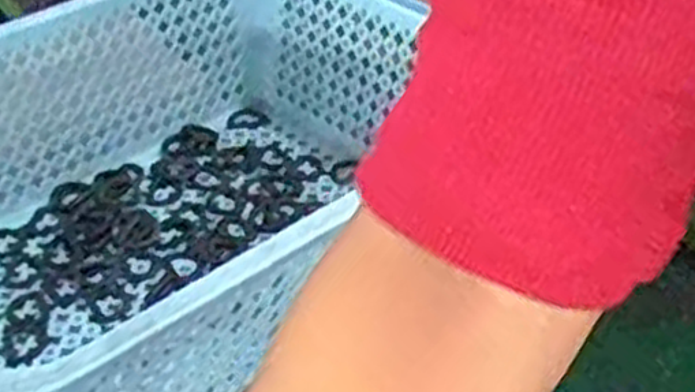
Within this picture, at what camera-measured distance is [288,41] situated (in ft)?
2.531

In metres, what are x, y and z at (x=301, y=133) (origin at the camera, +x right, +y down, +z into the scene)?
(-0.035, -0.047, 0.761)

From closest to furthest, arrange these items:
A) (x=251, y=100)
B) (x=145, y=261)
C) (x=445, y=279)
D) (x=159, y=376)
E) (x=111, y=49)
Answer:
(x=445, y=279) < (x=159, y=376) < (x=145, y=261) < (x=111, y=49) < (x=251, y=100)

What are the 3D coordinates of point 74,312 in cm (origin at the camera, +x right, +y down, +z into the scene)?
(-16.4, 7.0, 60.1)

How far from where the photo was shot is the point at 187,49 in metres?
0.752

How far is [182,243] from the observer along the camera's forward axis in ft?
2.157

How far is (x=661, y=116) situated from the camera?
0.930 ft

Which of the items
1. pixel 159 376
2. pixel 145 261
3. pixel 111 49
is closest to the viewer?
pixel 159 376

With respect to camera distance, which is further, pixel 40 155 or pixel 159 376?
pixel 40 155

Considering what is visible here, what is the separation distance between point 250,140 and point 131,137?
8.9cm

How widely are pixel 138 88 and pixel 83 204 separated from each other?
0.323 feet

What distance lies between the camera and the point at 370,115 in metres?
0.733

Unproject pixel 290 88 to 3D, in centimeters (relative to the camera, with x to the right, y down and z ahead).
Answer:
(-4.4, -8.3, 78.0)

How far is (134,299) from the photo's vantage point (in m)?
0.610

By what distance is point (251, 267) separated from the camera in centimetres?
45.6

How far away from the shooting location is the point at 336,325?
280 mm

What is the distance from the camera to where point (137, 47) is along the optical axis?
2.376 ft

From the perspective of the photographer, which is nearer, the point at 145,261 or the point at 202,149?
the point at 145,261

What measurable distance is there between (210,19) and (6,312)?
0.277 metres

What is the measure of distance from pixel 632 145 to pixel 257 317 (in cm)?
26.0

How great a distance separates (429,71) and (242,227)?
1.306 feet

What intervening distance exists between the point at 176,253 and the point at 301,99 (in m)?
0.182

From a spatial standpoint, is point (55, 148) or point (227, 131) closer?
point (55, 148)
